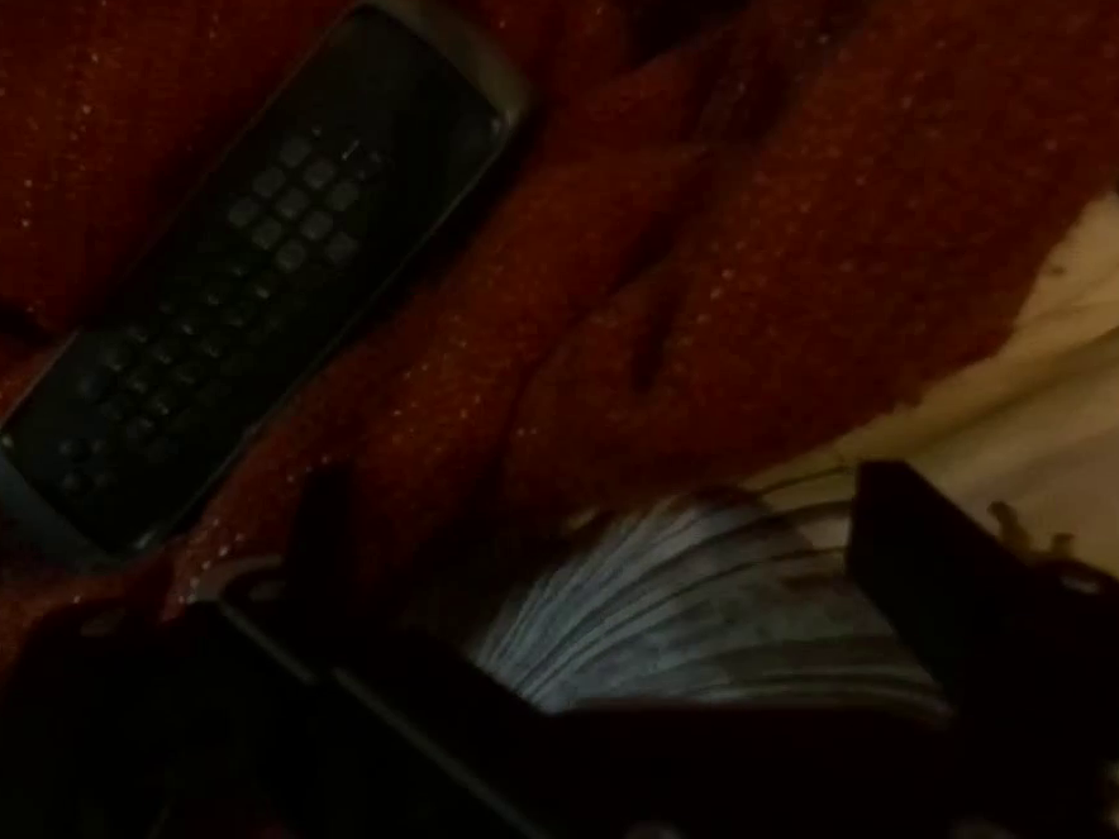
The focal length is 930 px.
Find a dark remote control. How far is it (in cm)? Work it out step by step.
Position in the image: (380, 134)
Opposite edges: (38, 543), (471, 27)
Span in the image = sqrt((471 - 38)^2 + (543 - 27)^2) = 674 px
Real span: about 15.3 cm
Depth = focal length * real span / span in the image = 930 * 15.3 / 674 = 21.1 cm
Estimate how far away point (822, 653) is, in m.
0.155
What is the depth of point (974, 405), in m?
0.187
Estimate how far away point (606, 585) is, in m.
0.188
